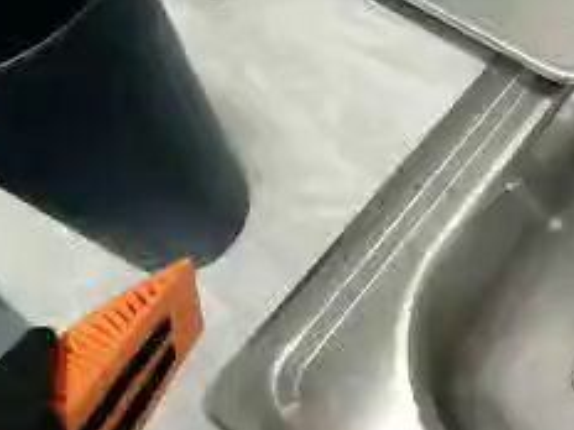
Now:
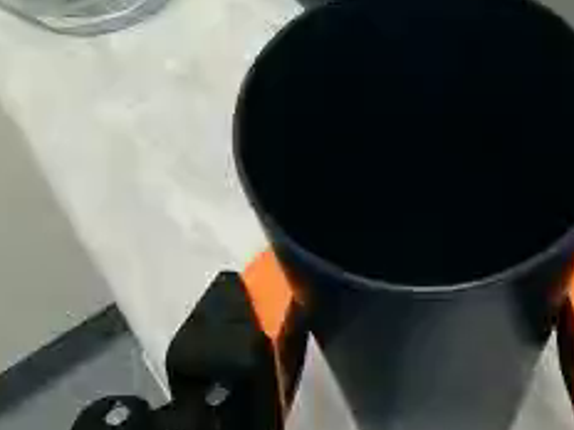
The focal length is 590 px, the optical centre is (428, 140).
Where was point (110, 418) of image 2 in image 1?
on the gripper
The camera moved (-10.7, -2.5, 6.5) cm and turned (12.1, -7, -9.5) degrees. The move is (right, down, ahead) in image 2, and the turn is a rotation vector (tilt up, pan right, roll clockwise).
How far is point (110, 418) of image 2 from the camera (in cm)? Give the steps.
Match in image 1: it moves with the camera, so can't triangulate
Estimated depth ≈ 11.7 cm
